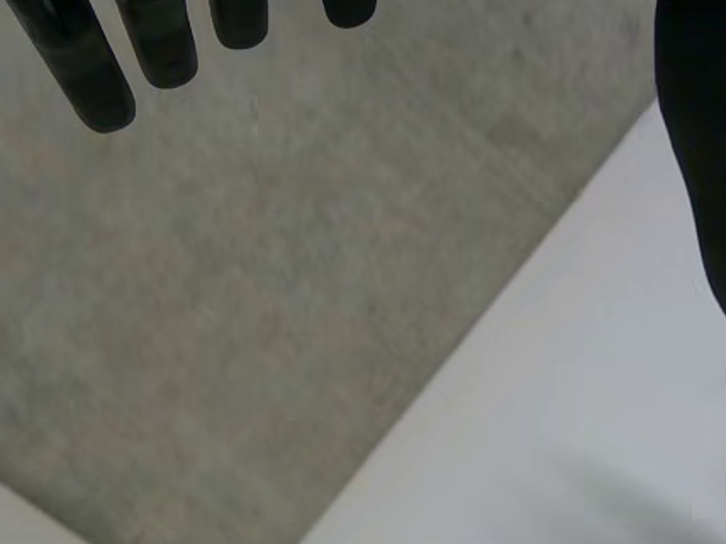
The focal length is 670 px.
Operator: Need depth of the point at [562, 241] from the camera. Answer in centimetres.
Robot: 67.2
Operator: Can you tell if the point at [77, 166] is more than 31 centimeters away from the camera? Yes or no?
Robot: yes
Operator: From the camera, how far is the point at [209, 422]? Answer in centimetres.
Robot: 67.5
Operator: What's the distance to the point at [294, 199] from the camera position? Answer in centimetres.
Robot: 67.7
